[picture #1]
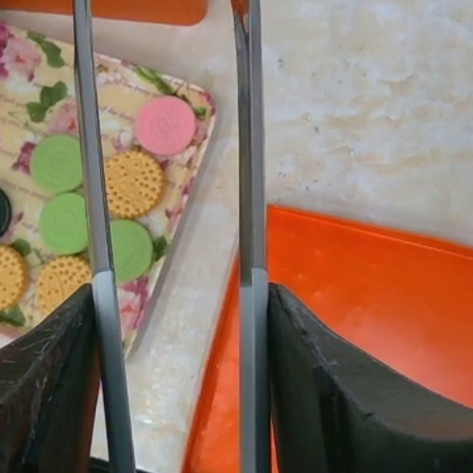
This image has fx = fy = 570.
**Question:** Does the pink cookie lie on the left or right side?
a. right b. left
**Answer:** b

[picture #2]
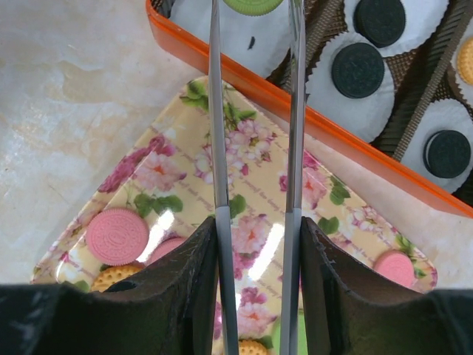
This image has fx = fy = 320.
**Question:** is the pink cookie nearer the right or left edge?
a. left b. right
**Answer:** a

